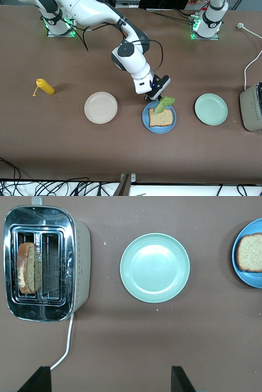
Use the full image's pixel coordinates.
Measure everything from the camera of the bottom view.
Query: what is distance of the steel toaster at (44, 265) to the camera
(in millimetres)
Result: I'd estimate 435 millimetres.
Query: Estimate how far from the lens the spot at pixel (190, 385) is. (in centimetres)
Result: Approximately 12.3 centimetres.
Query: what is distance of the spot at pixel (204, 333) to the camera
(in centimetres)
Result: I'd say 64.1 centimetres.
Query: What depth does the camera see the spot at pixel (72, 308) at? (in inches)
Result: The camera is 17.7 inches from the spot at pixel (72, 308).
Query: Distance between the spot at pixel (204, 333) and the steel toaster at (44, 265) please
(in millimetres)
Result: My estimate is 500 millimetres.
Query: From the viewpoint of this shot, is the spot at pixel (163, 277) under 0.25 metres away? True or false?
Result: false
